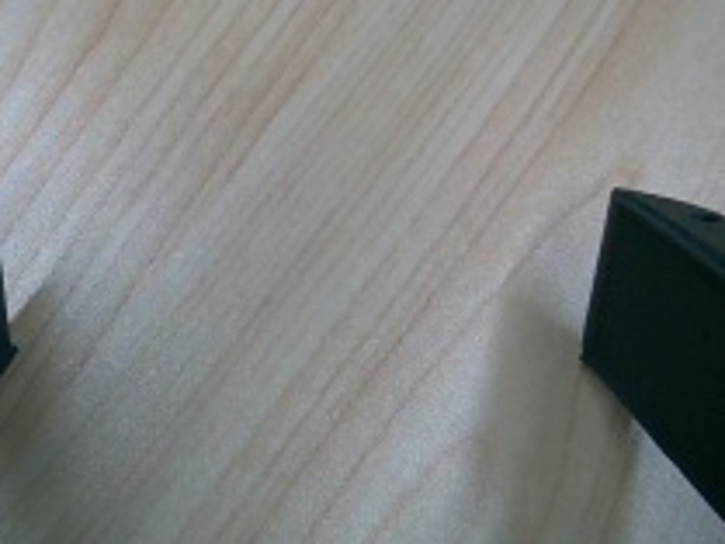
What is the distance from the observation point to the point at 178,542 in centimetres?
9.2

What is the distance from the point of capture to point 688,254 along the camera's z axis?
0.263 feet

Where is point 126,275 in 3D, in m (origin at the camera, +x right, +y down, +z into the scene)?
(-0.034, 0.001, 0.104)

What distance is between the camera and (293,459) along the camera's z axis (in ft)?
0.322

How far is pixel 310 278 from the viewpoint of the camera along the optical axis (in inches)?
4.25

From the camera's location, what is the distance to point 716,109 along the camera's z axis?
0.428 ft

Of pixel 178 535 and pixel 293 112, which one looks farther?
pixel 293 112

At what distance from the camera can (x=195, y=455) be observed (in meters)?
0.096

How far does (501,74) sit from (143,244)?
0.065 meters

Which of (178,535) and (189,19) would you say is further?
(189,19)

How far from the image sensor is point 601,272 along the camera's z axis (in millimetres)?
94

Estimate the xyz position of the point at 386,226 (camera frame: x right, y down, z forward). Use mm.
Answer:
(3, -7, 113)

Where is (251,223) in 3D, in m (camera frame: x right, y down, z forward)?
(-0.017, -0.007, 0.110)

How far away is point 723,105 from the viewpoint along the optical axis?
13.1 centimetres

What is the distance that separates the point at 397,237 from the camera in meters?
0.113

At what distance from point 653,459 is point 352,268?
0.151 feet

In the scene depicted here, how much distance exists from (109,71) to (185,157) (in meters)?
0.021

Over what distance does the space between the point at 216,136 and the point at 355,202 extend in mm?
24

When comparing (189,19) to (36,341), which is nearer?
(36,341)

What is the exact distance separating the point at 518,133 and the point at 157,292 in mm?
62

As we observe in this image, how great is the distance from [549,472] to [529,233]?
3.4cm
